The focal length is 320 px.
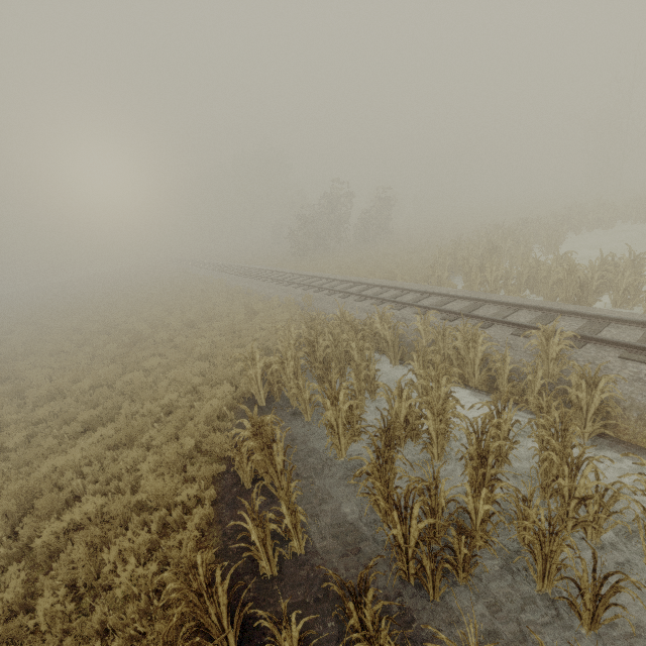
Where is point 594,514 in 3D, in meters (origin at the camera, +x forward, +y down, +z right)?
(4.44, 2.63, 3.73)

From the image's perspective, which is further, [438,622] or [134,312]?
[134,312]

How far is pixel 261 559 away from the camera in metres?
4.93

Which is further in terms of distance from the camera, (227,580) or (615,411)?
(615,411)

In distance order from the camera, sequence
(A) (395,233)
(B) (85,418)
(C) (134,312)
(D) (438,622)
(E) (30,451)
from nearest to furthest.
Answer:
(D) (438,622) → (E) (30,451) → (B) (85,418) → (C) (134,312) → (A) (395,233)

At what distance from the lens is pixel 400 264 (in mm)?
20906

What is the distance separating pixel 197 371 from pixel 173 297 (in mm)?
17017

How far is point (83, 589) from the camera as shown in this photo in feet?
16.5

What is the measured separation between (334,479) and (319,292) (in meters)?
12.5

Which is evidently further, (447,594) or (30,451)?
(30,451)

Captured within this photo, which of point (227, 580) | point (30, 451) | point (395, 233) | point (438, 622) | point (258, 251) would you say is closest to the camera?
point (227, 580)

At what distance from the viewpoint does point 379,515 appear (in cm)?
523

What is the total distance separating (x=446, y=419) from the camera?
6191 mm

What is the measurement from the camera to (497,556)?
4.33 meters

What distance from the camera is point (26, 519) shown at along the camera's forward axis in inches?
240

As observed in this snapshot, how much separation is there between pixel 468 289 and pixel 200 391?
39.7 ft

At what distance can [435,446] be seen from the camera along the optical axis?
6.38m

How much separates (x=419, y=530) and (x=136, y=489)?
616 cm

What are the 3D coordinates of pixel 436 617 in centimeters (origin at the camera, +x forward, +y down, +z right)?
(420, 383, 148)
